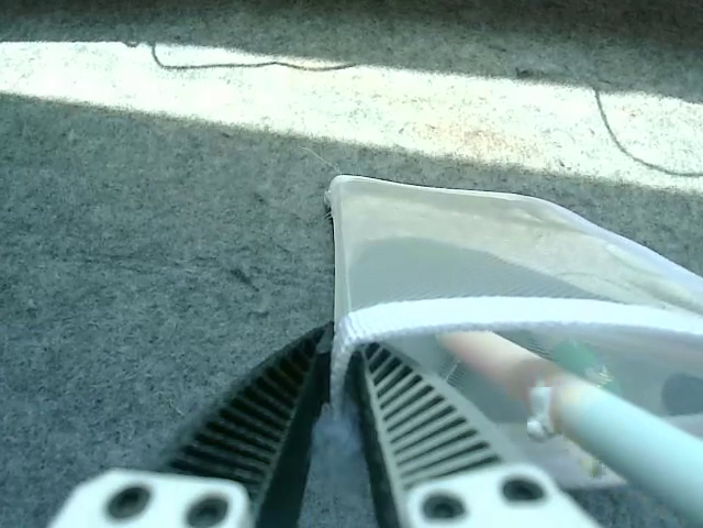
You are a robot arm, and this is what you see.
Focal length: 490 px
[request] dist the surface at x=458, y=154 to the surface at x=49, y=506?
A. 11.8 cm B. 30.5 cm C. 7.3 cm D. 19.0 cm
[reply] B. 30.5 cm
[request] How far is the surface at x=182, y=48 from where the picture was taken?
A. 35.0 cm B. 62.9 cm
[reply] A. 35.0 cm
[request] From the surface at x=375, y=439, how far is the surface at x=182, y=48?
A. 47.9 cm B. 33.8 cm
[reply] B. 33.8 cm
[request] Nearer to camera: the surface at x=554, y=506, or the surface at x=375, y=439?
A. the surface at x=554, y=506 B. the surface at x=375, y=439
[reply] A. the surface at x=554, y=506
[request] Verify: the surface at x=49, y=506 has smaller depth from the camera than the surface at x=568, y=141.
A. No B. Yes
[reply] B. Yes
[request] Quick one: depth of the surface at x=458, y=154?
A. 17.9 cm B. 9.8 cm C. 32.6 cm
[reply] C. 32.6 cm
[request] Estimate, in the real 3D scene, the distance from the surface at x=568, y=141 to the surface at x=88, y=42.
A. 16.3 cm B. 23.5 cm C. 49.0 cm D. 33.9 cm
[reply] D. 33.9 cm
